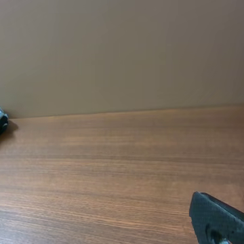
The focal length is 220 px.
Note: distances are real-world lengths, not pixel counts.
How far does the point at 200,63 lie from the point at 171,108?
0.135 metres

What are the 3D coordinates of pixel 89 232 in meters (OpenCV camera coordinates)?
(-0.045, 0.152, 0.298)

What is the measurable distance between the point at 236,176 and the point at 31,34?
573 millimetres

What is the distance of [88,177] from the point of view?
15.86 inches

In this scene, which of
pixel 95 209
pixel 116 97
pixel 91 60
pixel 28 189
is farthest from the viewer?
pixel 116 97

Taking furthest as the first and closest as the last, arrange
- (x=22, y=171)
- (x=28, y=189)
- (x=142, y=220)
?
(x=22, y=171), (x=28, y=189), (x=142, y=220)

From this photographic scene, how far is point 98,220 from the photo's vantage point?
0.316 metres

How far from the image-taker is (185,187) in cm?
35.7

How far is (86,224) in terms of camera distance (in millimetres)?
310

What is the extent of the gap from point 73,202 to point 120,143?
18.6cm

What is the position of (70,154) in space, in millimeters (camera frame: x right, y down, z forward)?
(-117, 72, 482)

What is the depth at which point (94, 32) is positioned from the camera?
55.1cm

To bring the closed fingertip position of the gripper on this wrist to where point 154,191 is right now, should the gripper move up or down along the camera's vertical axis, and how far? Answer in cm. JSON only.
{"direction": "down", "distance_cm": 7.4}

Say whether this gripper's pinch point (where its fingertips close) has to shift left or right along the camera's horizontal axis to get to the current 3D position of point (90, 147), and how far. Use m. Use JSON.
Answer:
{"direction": "left", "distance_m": 0.058}

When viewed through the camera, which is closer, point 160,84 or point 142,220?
point 142,220

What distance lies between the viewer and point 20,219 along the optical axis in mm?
328

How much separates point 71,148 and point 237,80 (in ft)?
1.396

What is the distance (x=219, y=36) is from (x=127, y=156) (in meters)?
0.338

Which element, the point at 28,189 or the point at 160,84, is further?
the point at 160,84

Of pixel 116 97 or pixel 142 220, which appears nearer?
pixel 142 220

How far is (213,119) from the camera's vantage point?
539 mm

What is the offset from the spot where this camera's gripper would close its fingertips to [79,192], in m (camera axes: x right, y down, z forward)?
(-0.059, 0.086, 0.276)

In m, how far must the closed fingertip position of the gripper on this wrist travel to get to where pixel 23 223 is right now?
0.292

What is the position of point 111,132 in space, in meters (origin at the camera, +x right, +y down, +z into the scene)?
(-0.028, 0.026, 0.546)

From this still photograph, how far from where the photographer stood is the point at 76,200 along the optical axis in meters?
0.353

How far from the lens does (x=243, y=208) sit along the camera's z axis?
12.38 inches

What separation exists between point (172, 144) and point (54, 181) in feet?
0.813
